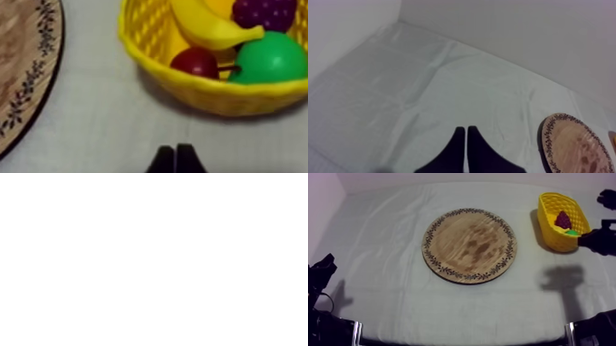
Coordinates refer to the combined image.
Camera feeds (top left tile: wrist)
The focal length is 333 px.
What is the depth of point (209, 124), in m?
0.31
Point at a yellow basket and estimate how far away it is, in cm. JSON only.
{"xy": [250, 96], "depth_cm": 21.5}
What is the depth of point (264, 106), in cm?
25.6
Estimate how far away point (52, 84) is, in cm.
32.7
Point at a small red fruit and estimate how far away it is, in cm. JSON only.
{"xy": [195, 61], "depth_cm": 28.3}
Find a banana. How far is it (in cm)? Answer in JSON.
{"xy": [199, 9], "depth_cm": 32.2}
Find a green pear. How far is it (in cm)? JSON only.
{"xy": [269, 58], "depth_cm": 28.0}
